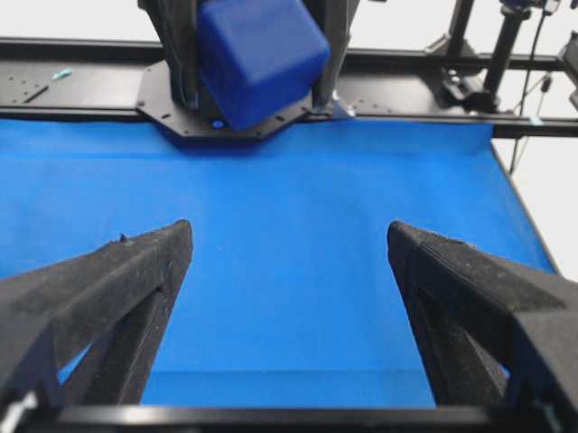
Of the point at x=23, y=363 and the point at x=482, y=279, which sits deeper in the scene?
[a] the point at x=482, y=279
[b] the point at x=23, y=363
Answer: [a] the point at x=482, y=279
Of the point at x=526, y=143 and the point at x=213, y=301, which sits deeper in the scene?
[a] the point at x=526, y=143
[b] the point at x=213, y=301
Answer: [a] the point at x=526, y=143
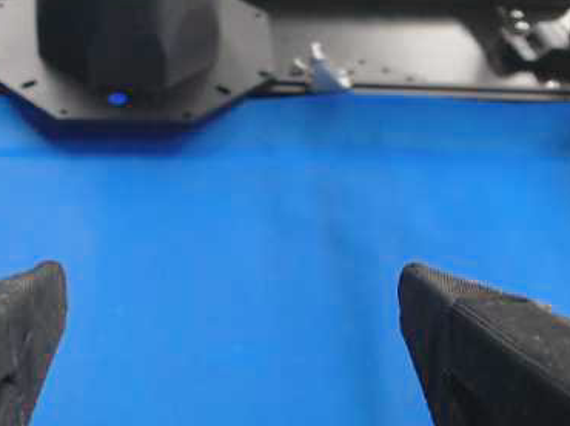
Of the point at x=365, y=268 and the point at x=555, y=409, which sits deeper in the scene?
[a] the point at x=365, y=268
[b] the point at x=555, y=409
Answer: [a] the point at x=365, y=268
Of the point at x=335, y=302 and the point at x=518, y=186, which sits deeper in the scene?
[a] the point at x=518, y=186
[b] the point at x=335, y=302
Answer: [a] the point at x=518, y=186
